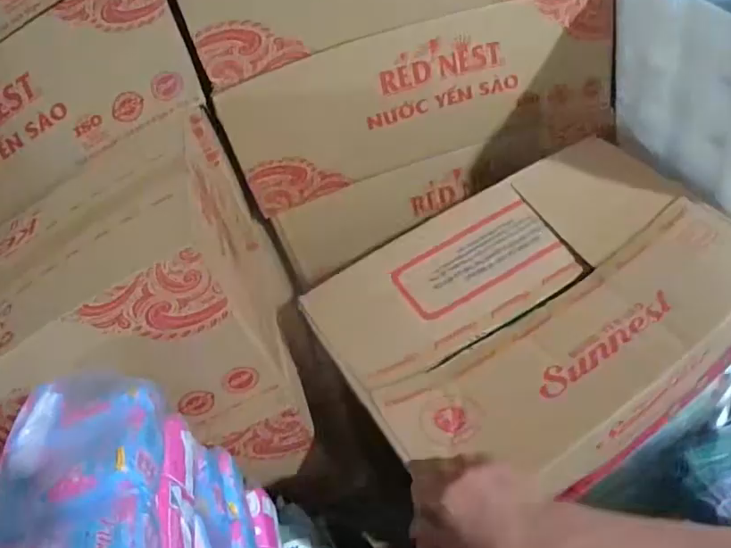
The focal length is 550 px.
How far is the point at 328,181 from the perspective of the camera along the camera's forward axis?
80.6 cm

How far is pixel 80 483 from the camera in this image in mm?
330

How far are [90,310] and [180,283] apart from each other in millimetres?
88

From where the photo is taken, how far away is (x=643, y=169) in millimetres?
659

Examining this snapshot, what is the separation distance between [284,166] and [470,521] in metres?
0.56

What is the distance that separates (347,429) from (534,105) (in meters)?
0.57

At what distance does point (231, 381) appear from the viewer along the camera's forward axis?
0.56 m

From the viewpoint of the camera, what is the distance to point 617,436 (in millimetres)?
464

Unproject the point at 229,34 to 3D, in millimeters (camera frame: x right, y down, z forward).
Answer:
(-180, -296, 624)

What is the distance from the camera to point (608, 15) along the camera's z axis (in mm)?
703

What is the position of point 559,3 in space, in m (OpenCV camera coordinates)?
(0.250, -0.395, 0.680)

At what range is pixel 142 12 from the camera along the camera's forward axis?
22.26 inches

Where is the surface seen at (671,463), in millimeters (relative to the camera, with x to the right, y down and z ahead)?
(429, 266, 657)

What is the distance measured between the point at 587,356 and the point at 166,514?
0.42 metres

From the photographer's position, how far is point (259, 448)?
23.23 inches

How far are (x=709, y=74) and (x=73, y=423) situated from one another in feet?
2.43

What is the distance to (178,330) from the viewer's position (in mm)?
484
